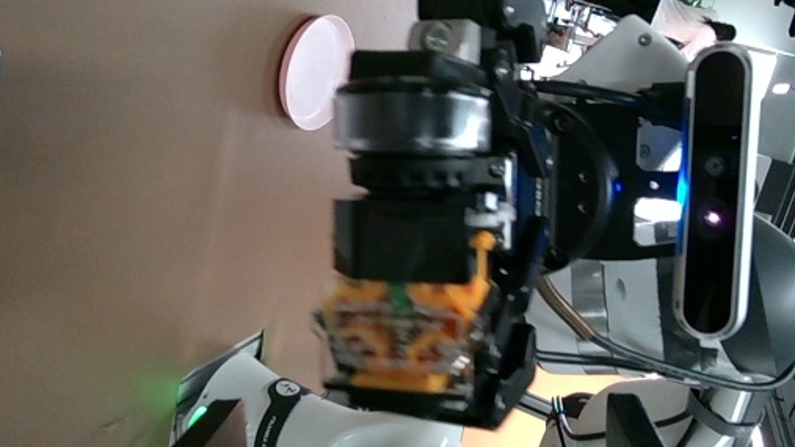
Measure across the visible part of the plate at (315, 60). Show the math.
Physical size ≈ 18.9 cm
Opposite edges: (300, 128), (328, 14)
Size in pixels = √((328 - 300)² + (128 - 14)²) = 117 px
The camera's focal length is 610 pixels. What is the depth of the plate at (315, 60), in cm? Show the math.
Distance = focal length · physical size / size in pixels = 610 · 18.9 / 117 = 98.5 cm
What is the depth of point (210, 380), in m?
0.96
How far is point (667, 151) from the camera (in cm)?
28.3
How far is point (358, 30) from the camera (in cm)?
109.6
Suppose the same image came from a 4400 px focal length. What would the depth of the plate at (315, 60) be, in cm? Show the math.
Distance = focal length · physical size / size in pixels = 4400 · 18.9 / 117 = 710.8 cm
